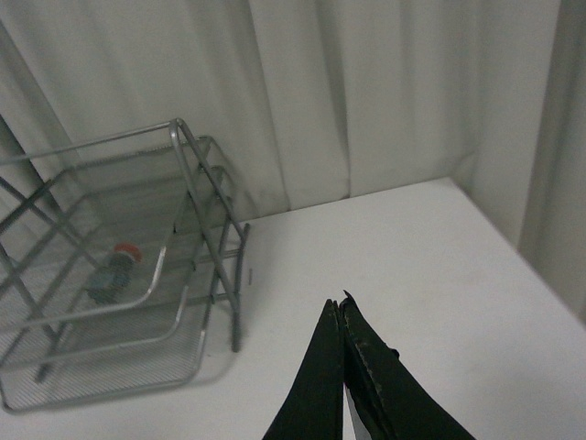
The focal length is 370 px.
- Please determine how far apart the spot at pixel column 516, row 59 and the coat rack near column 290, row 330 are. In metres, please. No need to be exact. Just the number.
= No coat rack in this image
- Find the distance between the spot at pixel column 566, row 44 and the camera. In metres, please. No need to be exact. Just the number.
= 0.53
